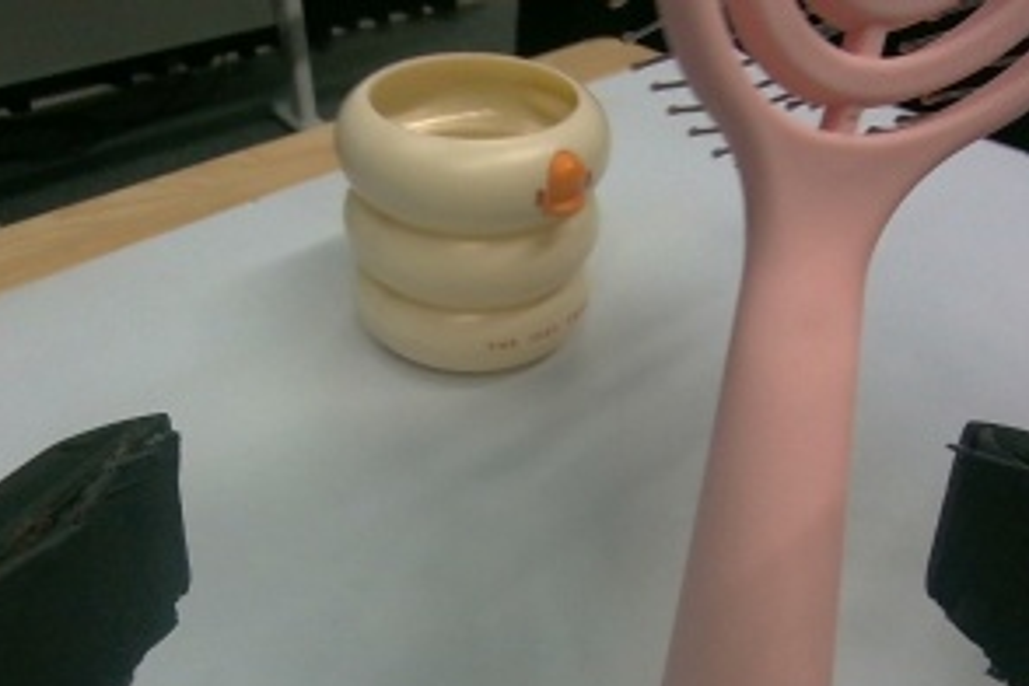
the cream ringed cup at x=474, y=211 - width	9.6 centimeters
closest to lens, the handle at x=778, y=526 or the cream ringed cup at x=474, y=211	the handle
